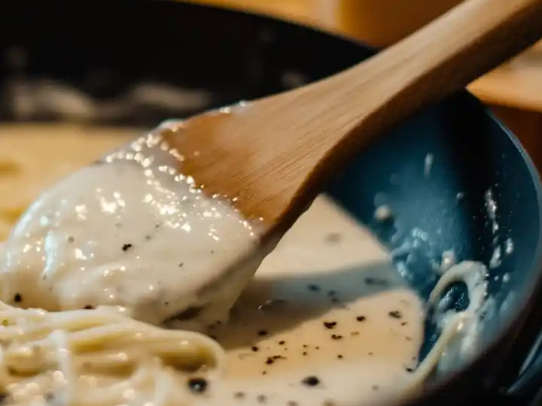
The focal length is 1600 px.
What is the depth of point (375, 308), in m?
0.411
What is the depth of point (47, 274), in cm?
39.8
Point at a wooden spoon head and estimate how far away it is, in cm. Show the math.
Pixel: (255, 157)
Opposite edges: (162, 137), (324, 173)
Apparent size = √((324 − 162)² + (173 − 137)²) = 166 px
True size ≈ 4.3 cm
Distance = focal length × true size ÷ apparent size = 1600 × 4.3 ÷ 166 = 41.4 cm
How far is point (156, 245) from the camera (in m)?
0.399
